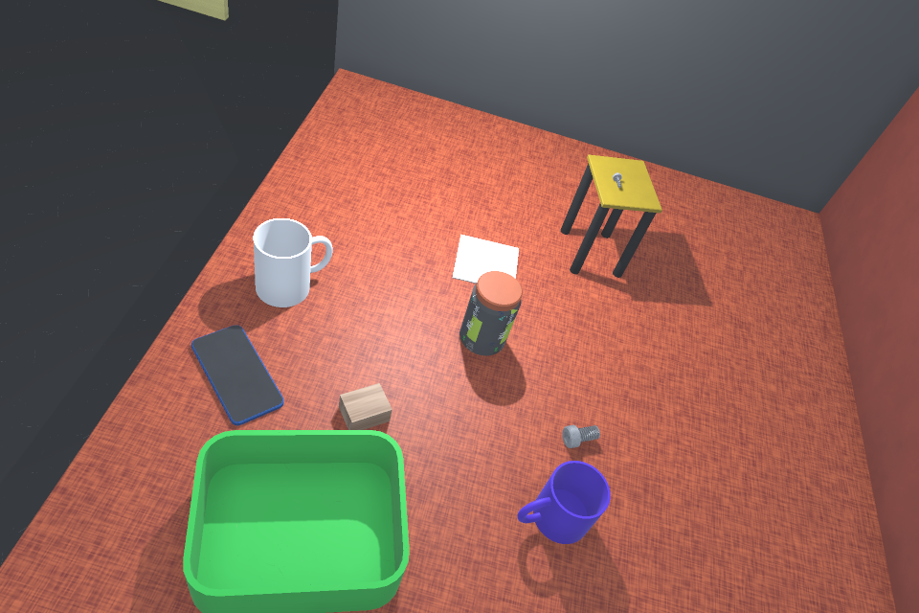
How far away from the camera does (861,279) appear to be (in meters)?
1.241

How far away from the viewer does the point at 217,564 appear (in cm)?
79.3

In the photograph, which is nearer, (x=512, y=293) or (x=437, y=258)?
(x=512, y=293)

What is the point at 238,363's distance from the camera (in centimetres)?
96.0

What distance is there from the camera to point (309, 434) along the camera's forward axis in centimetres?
83.9

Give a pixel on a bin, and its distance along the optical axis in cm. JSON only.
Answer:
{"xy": [297, 522], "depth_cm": 84.1}

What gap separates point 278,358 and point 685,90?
92.1cm

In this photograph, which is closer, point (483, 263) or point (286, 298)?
point (286, 298)

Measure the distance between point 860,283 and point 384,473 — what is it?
913 mm

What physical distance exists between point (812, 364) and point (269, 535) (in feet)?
3.004

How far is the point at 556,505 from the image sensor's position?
0.842 meters

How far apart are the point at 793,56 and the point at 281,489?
113.2 centimetres

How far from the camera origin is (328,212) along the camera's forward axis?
1.195m

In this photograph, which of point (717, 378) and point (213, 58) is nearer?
point (717, 378)

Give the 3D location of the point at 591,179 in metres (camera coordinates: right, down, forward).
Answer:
(0.223, -0.214, 1.179)

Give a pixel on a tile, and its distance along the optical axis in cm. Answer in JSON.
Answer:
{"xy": [483, 259], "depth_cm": 119.1}

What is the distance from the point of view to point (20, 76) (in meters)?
2.628

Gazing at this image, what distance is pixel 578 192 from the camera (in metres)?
1.203

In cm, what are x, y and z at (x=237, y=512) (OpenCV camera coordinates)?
(-26.5, 24.7, 83.5)
